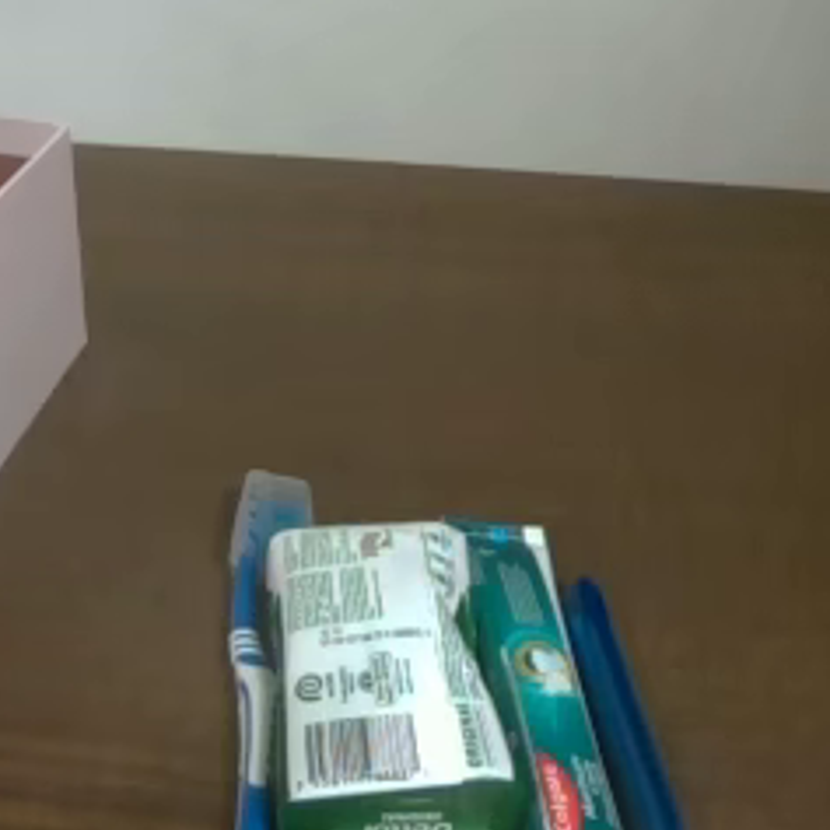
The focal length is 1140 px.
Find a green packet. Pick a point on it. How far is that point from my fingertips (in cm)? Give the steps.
Where the fingertips would meet: pixel (376, 704), depth ≈ 9.5 cm
Green packet: pixel (393, 761), depth ≈ 25.3 cm
Forward = object depth - fingertip depth = 25.3 - 9.5 = 15.8 cm
Right of the fingertips ≈ 0.3 cm
Down from the fingertips ≈ 7.1 cm
Distance = √(forward² + right² + down²) = √(15.8² + 0.3² + 7.1²) = 17.3 cm
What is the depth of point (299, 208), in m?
0.574
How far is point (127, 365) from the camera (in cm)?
44.0
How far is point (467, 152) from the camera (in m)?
0.627
